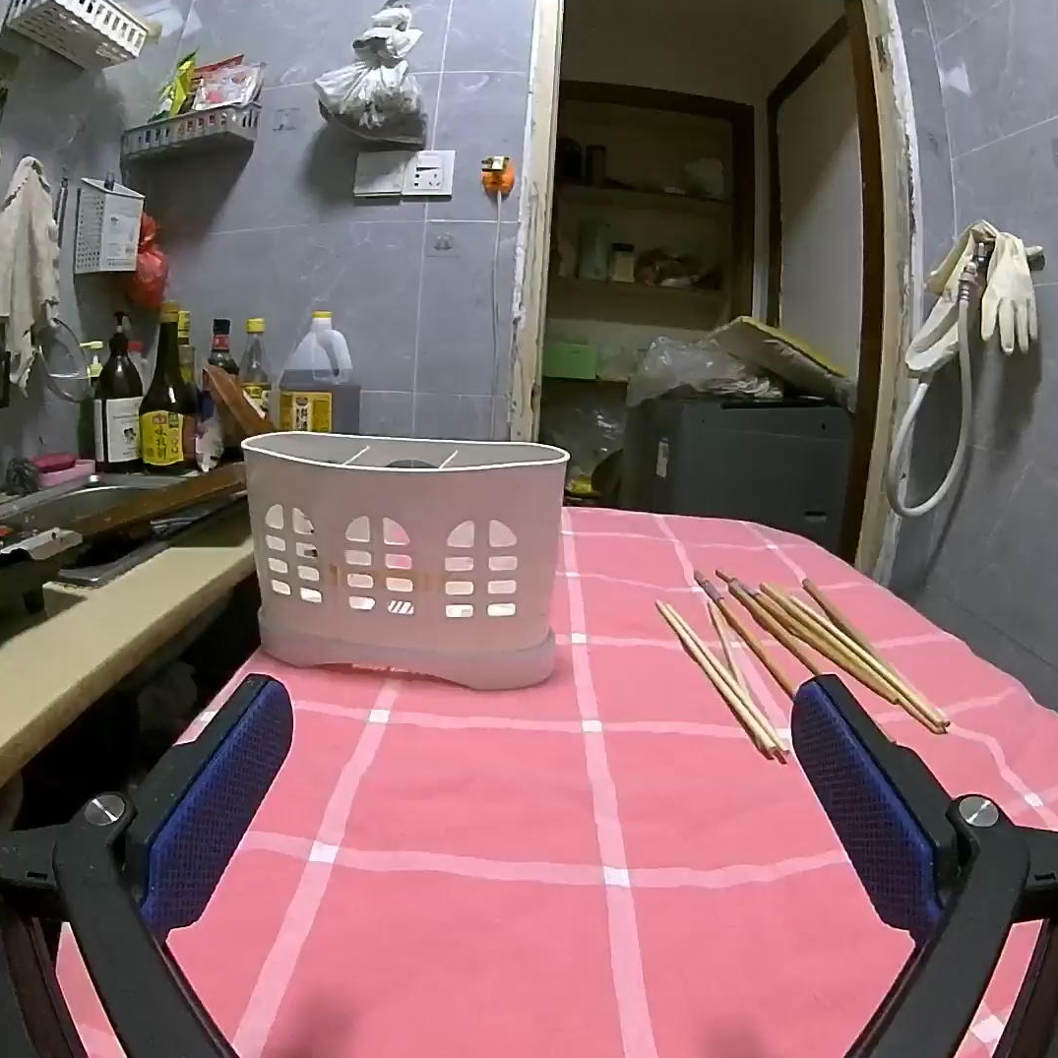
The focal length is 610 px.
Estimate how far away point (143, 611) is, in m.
0.356
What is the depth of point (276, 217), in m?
0.911
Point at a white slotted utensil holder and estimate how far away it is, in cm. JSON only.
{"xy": [405, 557], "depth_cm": 30.8}
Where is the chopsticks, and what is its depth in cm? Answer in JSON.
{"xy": [789, 653], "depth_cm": 37.8}
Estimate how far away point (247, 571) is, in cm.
49.3
